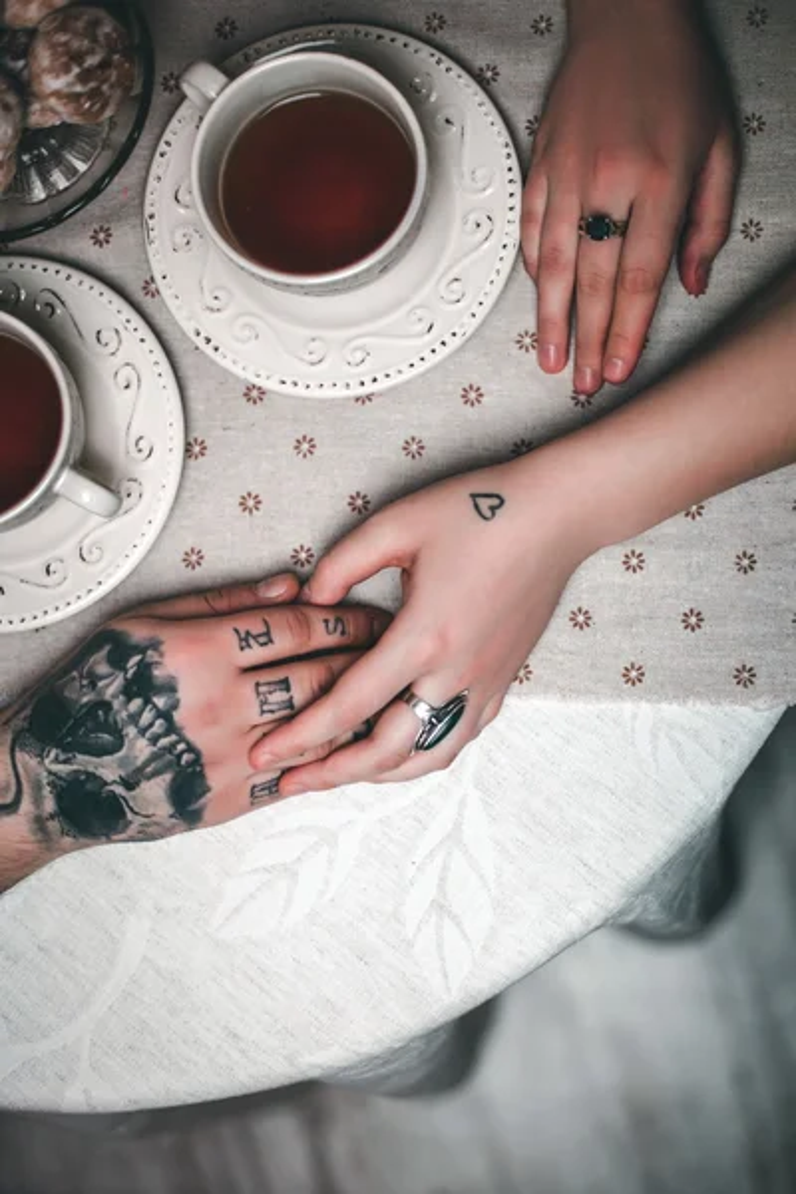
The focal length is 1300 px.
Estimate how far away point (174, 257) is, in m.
0.551
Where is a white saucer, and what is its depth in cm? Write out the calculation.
Location: (397, 297)
Opposite edges: (198, 341), (508, 142)
Apparent span = sqrt((508 - 198)^2 + (341 - 142)^2) = 368 px
Actual span ≈ 15.3 cm
Distance from the camera = focal length * actual span / apparent span = 1300 * 15.3 / 368 = 54.0 cm
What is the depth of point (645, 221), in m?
0.551
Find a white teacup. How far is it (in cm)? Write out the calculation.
Location: (265, 96)
Opposite edges: (205, 62), (397, 259)
Apparent span = sqrt((397 - 205)^2 + (259 - 62)^2) = 275 px
Actual span ≈ 10.9 cm
Distance from the camera = focal length * actual span / apparent span = 1300 * 10.9 / 275 = 51.5 cm
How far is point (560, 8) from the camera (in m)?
0.557
